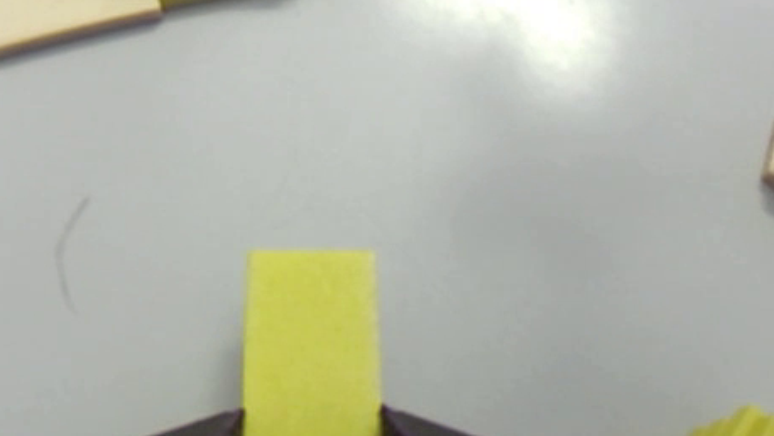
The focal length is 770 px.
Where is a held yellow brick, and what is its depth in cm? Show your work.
Position in the image: (310, 370)
Edges: (242, 380), (381, 380)
Apparent span = 381 - 242 = 139 px
Real span: about 2.4 cm
Distance from the camera = focal length * real span / apparent span = 770 * 2.4 / 139 = 13.3 cm
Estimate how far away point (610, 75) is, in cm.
16.0
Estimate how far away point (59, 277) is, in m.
0.143
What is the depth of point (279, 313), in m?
0.137
